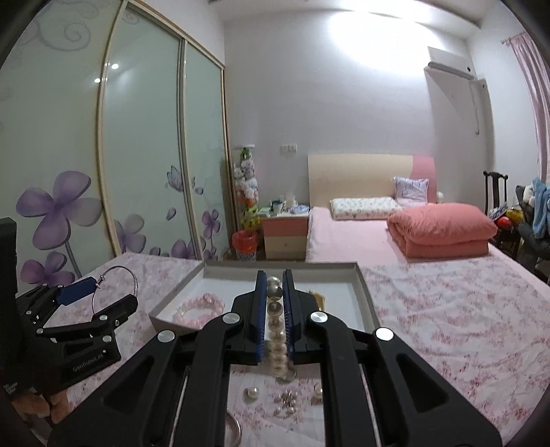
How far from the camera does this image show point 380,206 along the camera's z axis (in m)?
1.75

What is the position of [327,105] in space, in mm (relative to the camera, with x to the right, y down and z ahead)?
(569, -1265, 1973)

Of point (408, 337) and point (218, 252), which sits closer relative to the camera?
point (408, 337)

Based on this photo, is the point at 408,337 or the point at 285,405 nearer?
the point at 285,405

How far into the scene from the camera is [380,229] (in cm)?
148.7

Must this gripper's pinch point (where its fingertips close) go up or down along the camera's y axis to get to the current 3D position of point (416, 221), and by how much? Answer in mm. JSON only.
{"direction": "up", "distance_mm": 48}

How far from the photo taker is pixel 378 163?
196.6 centimetres

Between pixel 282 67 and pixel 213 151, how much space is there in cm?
125.5

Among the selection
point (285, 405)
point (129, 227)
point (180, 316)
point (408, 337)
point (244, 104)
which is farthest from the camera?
point (244, 104)

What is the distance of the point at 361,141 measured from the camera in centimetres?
200.4

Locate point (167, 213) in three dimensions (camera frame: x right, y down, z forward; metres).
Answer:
(-0.754, -0.070, 1.358)

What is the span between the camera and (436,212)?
3.326 feet

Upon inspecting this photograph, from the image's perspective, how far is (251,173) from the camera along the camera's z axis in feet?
7.04

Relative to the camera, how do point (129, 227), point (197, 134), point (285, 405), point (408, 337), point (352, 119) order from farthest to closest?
point (352, 119) → point (197, 134) → point (129, 227) → point (408, 337) → point (285, 405)

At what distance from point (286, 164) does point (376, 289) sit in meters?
2.03

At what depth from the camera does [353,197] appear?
2100 millimetres

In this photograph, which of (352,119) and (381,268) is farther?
(352,119)

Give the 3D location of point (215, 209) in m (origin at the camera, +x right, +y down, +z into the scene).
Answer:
(-0.584, -0.135, 2.031)

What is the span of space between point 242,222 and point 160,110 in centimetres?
142.1

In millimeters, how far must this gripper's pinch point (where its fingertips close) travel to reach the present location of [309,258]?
1126

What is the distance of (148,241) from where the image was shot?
1164mm

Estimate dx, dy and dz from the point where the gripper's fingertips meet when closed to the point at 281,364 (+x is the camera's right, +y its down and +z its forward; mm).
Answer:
(3, 44, -27)

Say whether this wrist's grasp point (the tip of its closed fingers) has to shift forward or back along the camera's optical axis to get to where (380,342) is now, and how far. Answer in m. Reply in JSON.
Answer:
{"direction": "back", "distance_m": 0.071}

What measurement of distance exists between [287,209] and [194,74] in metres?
1.64

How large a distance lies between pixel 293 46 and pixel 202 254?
2469 mm

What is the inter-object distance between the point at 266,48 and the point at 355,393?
110.66 inches

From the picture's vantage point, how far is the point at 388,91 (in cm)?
177.6
